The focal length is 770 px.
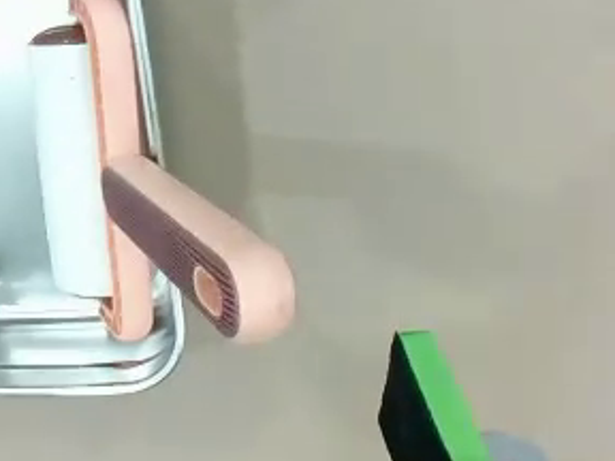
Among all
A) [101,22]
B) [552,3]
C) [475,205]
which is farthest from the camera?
[475,205]

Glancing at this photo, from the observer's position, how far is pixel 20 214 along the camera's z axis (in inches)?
12.88

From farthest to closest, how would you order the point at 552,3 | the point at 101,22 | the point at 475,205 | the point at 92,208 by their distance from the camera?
1. the point at 475,205
2. the point at 552,3
3. the point at 92,208
4. the point at 101,22

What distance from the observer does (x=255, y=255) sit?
179 millimetres

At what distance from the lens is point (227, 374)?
35.7 cm

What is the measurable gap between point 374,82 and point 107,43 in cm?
11.4

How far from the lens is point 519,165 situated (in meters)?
0.325

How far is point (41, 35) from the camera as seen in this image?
0.884 feet

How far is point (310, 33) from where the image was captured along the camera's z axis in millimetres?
304

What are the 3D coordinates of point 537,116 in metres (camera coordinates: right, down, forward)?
(0.098, -0.046, 0.317)

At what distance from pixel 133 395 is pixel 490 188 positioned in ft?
0.625

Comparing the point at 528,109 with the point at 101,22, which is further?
the point at 528,109

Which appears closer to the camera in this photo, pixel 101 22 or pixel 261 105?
pixel 101 22

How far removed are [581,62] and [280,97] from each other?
5.07 inches

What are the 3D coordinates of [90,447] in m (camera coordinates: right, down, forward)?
(-0.106, 0.112, 0.372)

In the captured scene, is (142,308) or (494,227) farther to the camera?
(494,227)

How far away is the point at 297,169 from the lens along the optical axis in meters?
0.323

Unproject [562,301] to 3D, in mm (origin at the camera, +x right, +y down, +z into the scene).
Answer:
(119, 34, 347)

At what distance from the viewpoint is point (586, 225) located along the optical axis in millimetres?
335

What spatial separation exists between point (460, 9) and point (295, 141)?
0.285ft

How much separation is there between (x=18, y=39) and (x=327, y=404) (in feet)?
0.713

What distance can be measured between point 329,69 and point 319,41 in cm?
1.2

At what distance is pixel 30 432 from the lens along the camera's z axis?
369 millimetres
